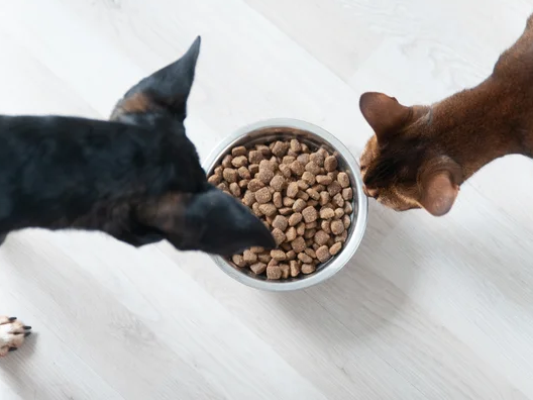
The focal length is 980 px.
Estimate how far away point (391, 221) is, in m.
1.015
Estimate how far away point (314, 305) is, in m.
1.008
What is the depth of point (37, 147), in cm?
72.2
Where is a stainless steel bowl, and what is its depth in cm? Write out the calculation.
Location: (343, 163)
Opposite edges: (279, 118), (315, 284)
Span in the image = √((315 − 279)² + (284 − 118)²) = 170 px
Physical span ≈ 16.5 cm
Depth = focal length × physical span / span in the image = 980 × 16.5 / 170 = 95.1 cm
